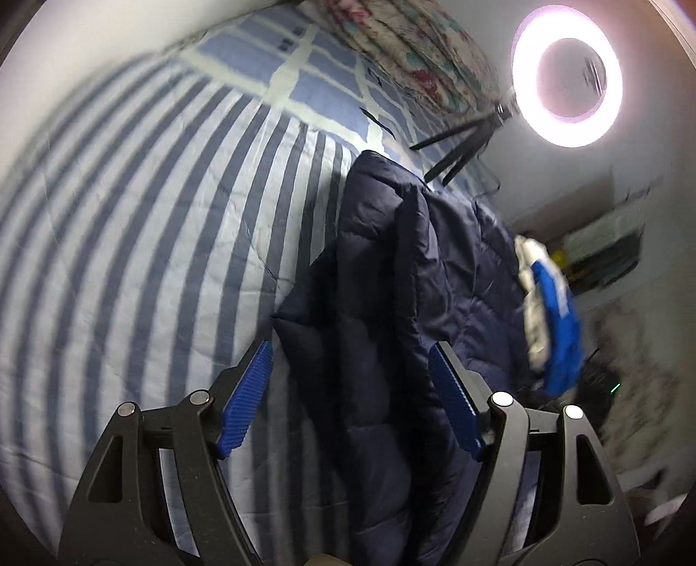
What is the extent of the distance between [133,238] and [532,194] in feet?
7.599

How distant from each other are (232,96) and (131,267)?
0.199 metres

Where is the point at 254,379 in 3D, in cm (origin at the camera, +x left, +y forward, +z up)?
(3.4, 9.0, -3.5)

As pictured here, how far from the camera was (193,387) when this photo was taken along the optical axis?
0.115m

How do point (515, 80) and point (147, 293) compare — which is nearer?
point (147, 293)

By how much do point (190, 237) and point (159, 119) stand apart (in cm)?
11.1

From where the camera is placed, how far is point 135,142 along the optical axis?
126 mm

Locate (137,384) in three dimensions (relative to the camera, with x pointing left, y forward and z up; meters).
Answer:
(0.101, 0.095, -0.050)

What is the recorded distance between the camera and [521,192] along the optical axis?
5.547 ft

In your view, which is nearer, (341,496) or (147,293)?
(147,293)

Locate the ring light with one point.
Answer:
(567, 77)

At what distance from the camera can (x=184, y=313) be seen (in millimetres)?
126

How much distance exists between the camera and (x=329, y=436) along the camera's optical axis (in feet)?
0.488

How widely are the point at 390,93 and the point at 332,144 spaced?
460mm

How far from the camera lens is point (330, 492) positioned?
0.449 ft

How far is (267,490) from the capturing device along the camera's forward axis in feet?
0.374

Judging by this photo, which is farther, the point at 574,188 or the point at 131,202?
the point at 574,188

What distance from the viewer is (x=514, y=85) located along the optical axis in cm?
26.8
